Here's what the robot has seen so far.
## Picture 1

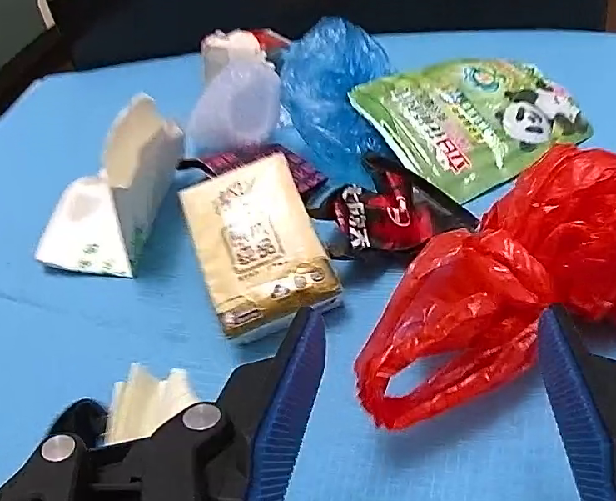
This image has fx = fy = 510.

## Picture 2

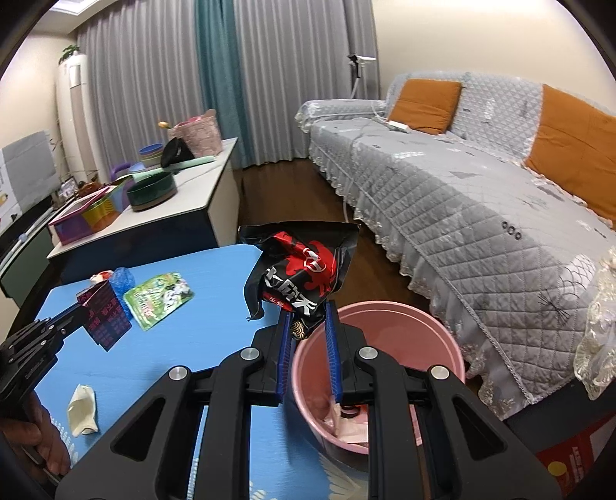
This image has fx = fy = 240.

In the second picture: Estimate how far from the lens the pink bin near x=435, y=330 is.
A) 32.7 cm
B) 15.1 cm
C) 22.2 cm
A
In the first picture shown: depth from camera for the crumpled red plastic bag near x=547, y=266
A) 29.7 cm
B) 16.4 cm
B
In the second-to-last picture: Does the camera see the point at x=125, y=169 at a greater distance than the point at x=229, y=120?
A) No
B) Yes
A
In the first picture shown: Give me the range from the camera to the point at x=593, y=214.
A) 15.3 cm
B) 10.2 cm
A
